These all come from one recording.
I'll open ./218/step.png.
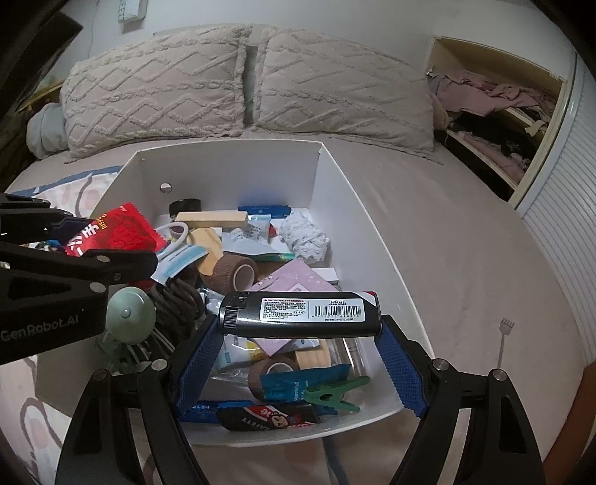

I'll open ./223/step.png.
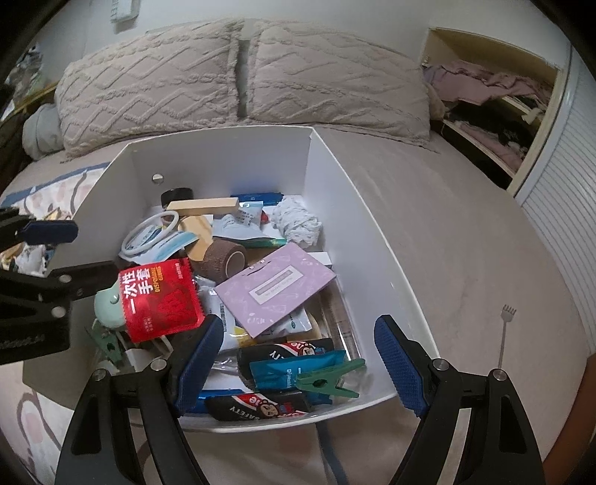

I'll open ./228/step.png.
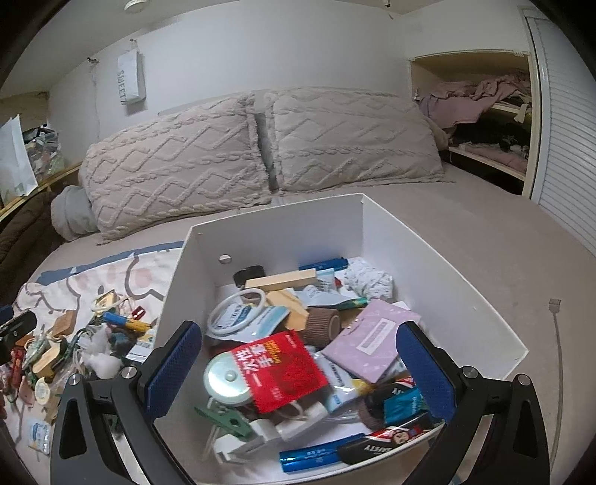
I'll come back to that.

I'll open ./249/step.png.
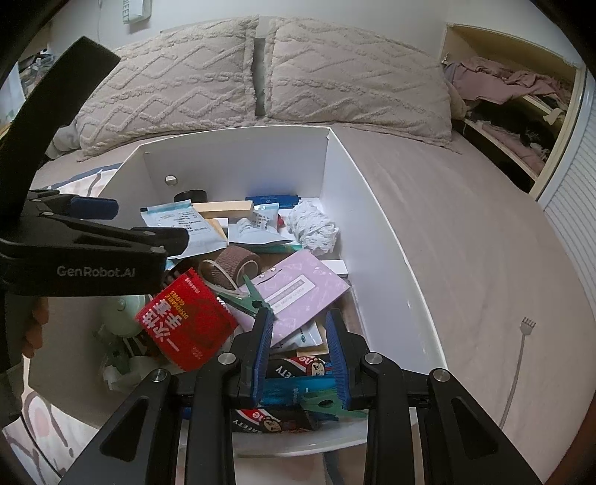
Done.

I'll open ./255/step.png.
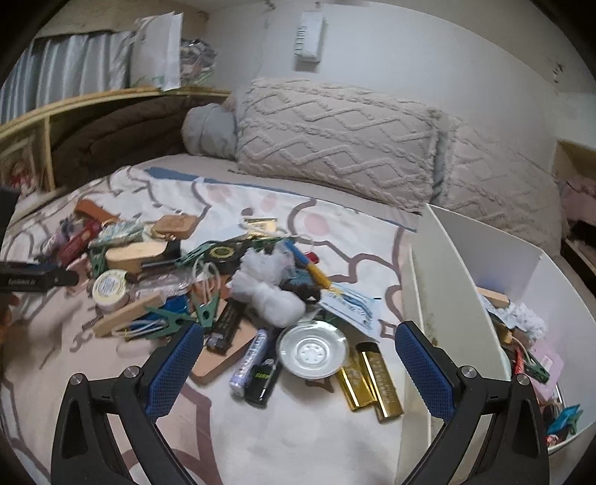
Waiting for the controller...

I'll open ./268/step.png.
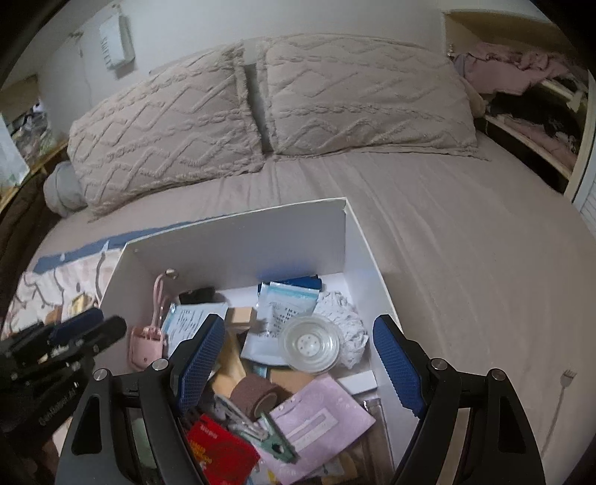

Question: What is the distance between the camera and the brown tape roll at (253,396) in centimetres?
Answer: Its depth is about 16.0 centimetres.

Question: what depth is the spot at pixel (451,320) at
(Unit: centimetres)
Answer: The camera is 23.4 centimetres from the spot at pixel (451,320).

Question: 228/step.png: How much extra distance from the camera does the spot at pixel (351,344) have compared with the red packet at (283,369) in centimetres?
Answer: Depth difference is 4.3 centimetres.

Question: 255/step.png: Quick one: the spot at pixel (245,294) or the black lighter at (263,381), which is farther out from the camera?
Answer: The spot at pixel (245,294) lies farther out.

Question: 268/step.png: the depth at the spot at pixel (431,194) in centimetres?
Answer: Around 40.7 centimetres.

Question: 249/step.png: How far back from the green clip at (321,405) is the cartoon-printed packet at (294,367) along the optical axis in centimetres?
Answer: 2.6 centimetres behind.

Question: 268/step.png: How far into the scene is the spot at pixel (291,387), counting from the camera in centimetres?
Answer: The spot at pixel (291,387) sits about 19.1 centimetres away.

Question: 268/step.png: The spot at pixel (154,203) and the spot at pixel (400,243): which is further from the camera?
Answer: The spot at pixel (154,203) is deeper.

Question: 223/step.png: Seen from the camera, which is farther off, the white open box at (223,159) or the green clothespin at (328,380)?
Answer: The white open box is more distant.

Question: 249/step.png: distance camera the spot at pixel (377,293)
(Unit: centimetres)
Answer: The spot at pixel (377,293) sits about 16.9 centimetres away.

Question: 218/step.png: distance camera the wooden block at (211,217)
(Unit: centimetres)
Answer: It's about 26.5 centimetres away.

